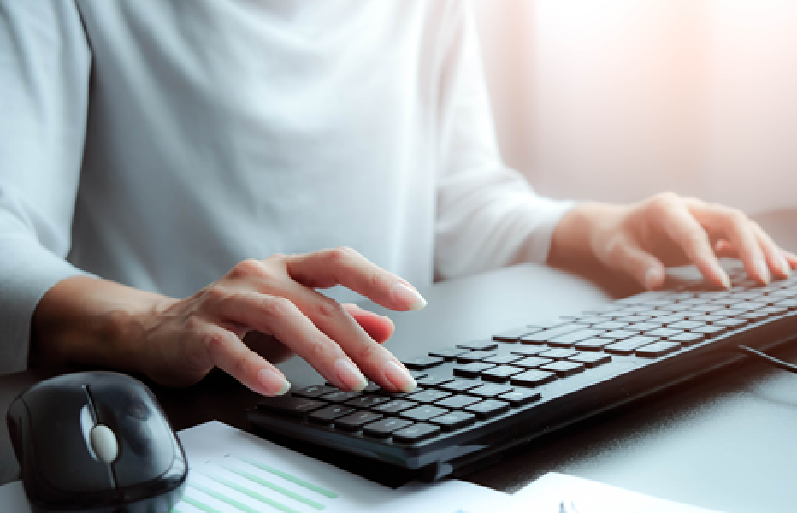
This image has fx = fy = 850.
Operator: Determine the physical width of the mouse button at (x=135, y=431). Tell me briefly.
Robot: About 0.8 in across.
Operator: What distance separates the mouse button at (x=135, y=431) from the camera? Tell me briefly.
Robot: Estimated at 13.3 in.
